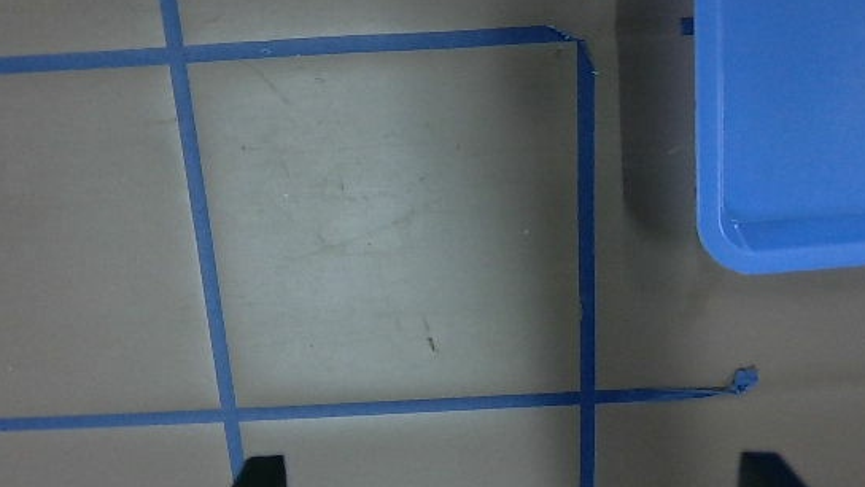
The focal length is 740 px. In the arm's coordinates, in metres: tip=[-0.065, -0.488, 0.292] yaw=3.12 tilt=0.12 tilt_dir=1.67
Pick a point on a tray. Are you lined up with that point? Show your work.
Tray: at (838, 51)
Spot straight below the gripper: (474, 179)
Gap right in the picture ~ 0.216 m
Gap up in the picture ~ 0.073 m
Picture right, in the arm's axes = (cos(yaw), sin(yaw)) = (cos(3.12), sin(3.12)) = (-1.000, 0.022)
Picture up, in the arm's axes = (-sin(yaw), cos(yaw)) = (-0.022, -1.000)
Move = gap right * picture right + gap up * picture up = 0.216 * (-1.000, 0.022) + 0.073 * (-0.022, -1.000) = (-0.218, -0.068) m
New position = tip + move = (-0.065, -0.488) + (-0.218, -0.068) = (-0.283, -0.556) m
Length of the move = sqrt((-0.218)**2 + (-0.068)**2) = 0.228 m
Lined up (within 0.02 m)? 0.228 >= 0.02, so no
